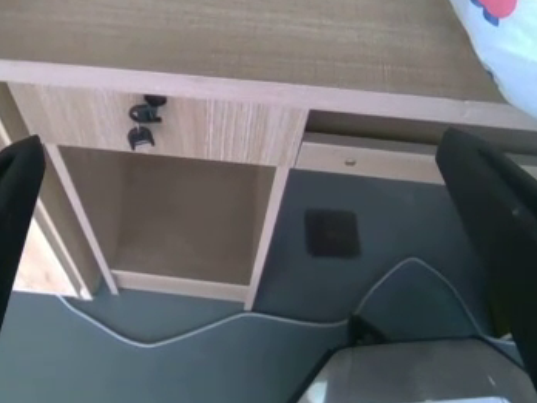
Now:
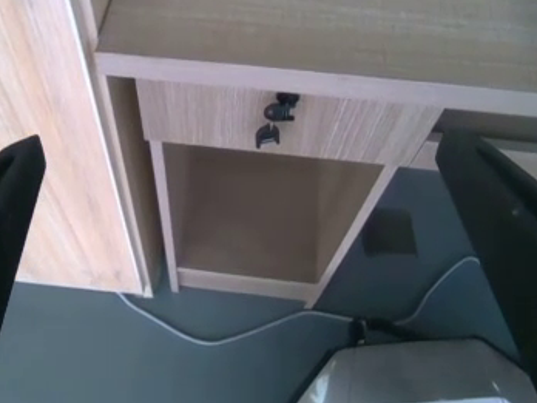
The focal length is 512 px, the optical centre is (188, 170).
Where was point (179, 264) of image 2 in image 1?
[113, 266]
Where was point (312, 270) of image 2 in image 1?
[246, 272]
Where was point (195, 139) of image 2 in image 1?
[80, 141]
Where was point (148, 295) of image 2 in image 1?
[87, 297]
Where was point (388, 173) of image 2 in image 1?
[281, 175]
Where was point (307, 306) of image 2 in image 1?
[246, 307]
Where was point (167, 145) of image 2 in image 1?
[62, 148]
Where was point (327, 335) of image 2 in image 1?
[266, 337]
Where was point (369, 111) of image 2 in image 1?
[238, 112]
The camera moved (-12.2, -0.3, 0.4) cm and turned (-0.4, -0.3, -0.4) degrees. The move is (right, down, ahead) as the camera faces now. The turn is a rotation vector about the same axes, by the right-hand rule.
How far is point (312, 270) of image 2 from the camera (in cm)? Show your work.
Match in image 1: (246, 272)
Lens distortion: small
With the camera's turn undone = (246, 272) rotated by (0.4, 0.3, 0.4) degrees = (248, 269)
Shift in x = 248 − 312 = -64 px
Pixels from centre = 248 − 188 = 60 px
Depth = (focal length × move right − pixels from centre × move ahead) ÷ shift = (512 × (-12.2) − 60 × 0.4) ÷ (-64) = (-6246.4 − 24) ÷ (-64) = -6270.4 ÷ (-64) = 98.0 cm
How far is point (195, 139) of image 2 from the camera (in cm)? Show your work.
Match in image 1: (80, 141)
Lens distortion: small
With the camera's turn undone = (80, 141) rotated by (0.4, 0.3, 0.4) degrees = (83, 137)
Shift in x = 83 − 195 = -112 px
Pixels from centre = 83 − 188 = -105 px
Depth = (focal length × move right − pixels from centre × move ahead) ÷ shift = (512 × (-12.2) − (-105) × 0.4) ÷ (-112) = (-6246.4 − (-42)) ÷ (-112) = -6204.4 ÷ (-112) = 55.4 cm
